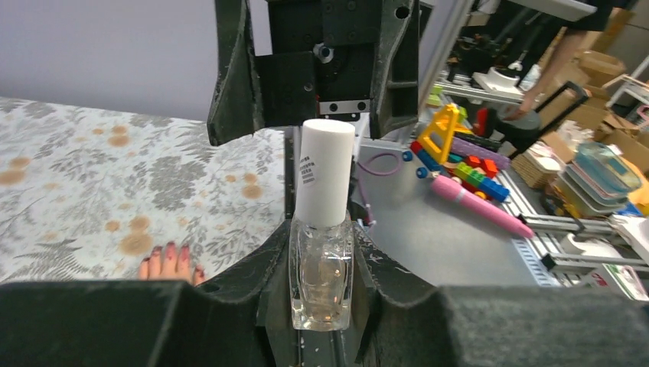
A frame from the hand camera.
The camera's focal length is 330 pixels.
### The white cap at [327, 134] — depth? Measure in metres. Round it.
Maybe 0.09 m.

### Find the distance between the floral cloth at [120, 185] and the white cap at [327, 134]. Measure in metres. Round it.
Close to 0.62 m.

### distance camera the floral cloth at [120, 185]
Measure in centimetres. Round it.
That's 59 cm.

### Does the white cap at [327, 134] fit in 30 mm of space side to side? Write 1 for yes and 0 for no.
1

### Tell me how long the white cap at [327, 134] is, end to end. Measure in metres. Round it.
Roughly 0.03 m.

